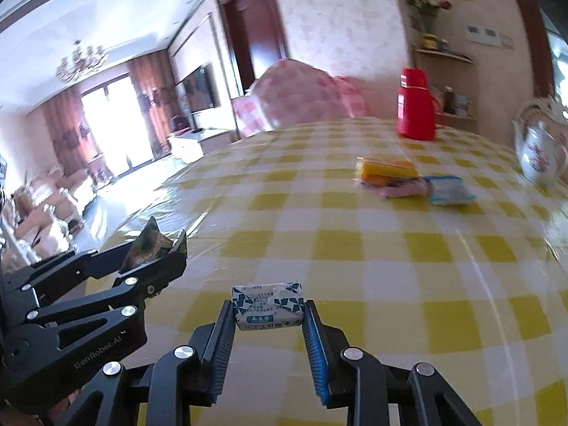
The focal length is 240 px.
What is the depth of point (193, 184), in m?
0.529
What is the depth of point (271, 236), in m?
0.310
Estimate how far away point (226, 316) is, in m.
0.105
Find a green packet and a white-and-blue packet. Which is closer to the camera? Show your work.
Green packet: at (149, 246), depth ≈ 16.1 cm
White-and-blue packet: at (267, 306), depth ≈ 11.6 cm
Compare the depths: 11.6 < 16.1
Answer: white-and-blue packet
